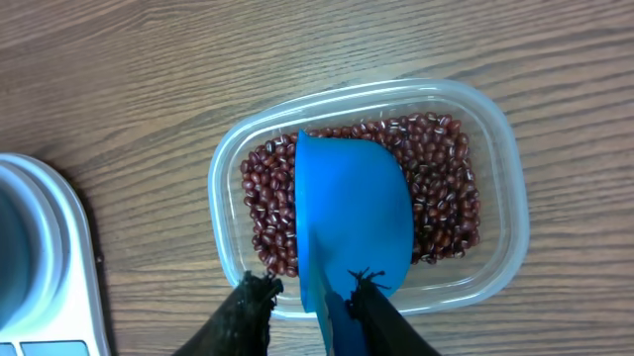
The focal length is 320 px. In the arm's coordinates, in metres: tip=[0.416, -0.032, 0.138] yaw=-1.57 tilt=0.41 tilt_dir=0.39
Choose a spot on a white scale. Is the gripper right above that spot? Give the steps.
White scale: at (55, 327)
Spot straight below the gripper: (346, 213)
Offset right in the picture ≈ -0.237 m
Offset up in the picture ≈ -0.100 m
Picture right, in the arm's axes = (cos(yaw), sin(yaw)) = (cos(-1.57), sin(-1.57)) = (0.001, -1.000)
Picture up, in the arm's axes = (-sin(yaw), cos(yaw)) = (1.000, 0.001)
Move = offset right * picture right + offset up * picture up = -0.237 * (0.001, -1.000) + (-0.100) * (1.000, 0.001) = (-0.100, 0.237) m
Target = tip + move = (0.416, -0.032) + (-0.100, 0.237) = (0.316, 0.205) m
Length of the move = sqrt((-0.100)^2 + 0.237^2) = 0.257 m
Lined up (within 0.02 m)? 0.257 >= 0.02, so no
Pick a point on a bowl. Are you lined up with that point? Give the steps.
Bowl: at (450, 285)
Spot straight below the gripper: (346, 213)
Offset right in the picture ≈ 0.058 m
Offset up in the picture ≈ -0.024 m
Picture right, in the arm's axes = (cos(yaw), sin(yaw)) = (cos(-1.57), sin(-1.57)) = (0.001, -1.000)
Picture up, in the arm's axes = (-sin(yaw), cos(yaw)) = (1.000, 0.001)
Move = offset right * picture right + offset up * picture up = 0.058 * (0.001, -1.000) + (-0.024) * (1.000, 0.001) = (-0.024, -0.058) m
Target = tip + move = (0.416, -0.032) + (-0.024, -0.058) = (0.392, -0.090) m
Length of the move = sqrt((-0.024)^2 + (-0.058)^2) = 0.063 m
Lined up (within 0.02 m)? 0.063 >= 0.02, so no
